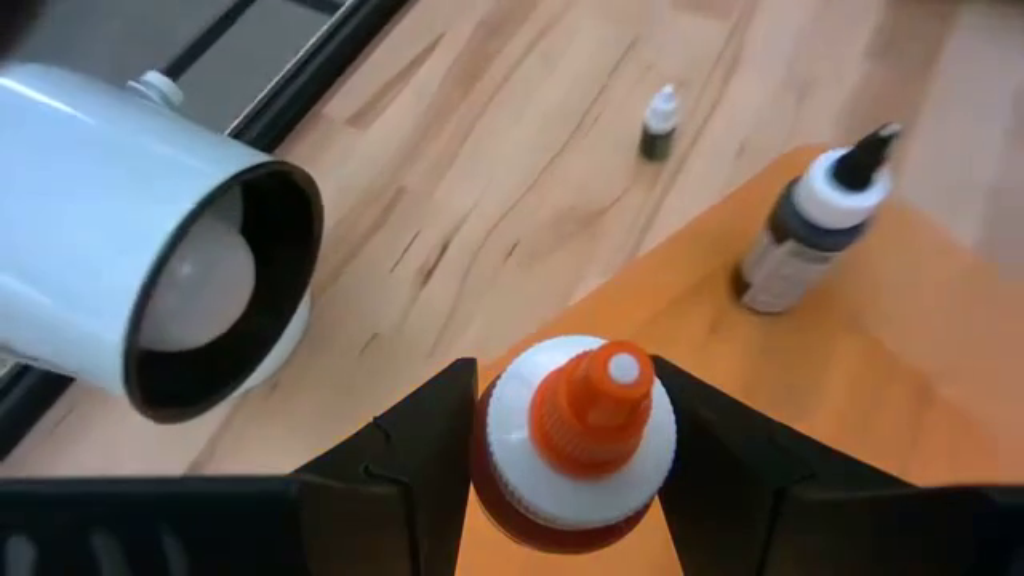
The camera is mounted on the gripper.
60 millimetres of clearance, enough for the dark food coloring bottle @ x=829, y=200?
yes
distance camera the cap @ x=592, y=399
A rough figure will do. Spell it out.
sixty-seven millimetres
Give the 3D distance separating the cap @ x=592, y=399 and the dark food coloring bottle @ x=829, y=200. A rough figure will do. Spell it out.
one hundred sixty-seven millimetres
